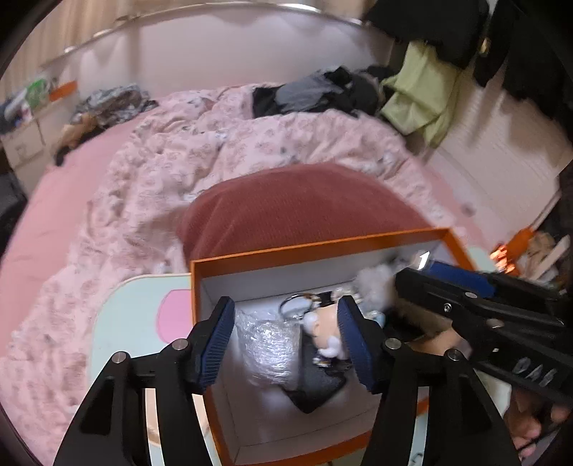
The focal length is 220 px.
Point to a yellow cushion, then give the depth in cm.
This image doesn't seem to have a yellow cushion in it.

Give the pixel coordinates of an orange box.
<315, 247>

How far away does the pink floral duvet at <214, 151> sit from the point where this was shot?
Depth: 47.6 centimetres.

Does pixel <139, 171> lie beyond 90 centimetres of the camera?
No

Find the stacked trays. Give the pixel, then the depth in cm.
I can't tell, because I don't see any stacked trays.

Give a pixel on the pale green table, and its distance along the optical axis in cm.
<136, 315>, 15.6 centimetres

